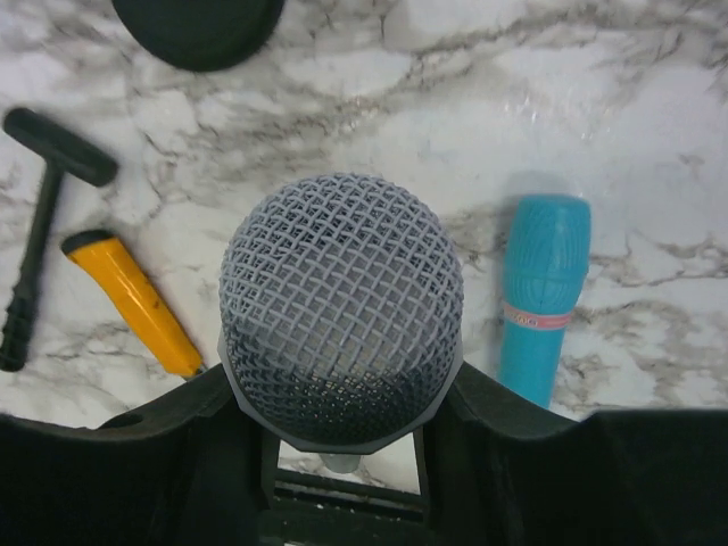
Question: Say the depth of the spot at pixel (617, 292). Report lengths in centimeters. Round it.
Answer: 27 cm

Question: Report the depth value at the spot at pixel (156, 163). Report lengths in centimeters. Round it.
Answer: 30 cm

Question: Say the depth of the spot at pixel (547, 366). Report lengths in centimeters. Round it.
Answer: 26 cm

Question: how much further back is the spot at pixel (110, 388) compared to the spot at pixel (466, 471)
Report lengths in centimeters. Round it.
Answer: 29 cm

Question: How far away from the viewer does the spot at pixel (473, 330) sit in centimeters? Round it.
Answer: 29 cm

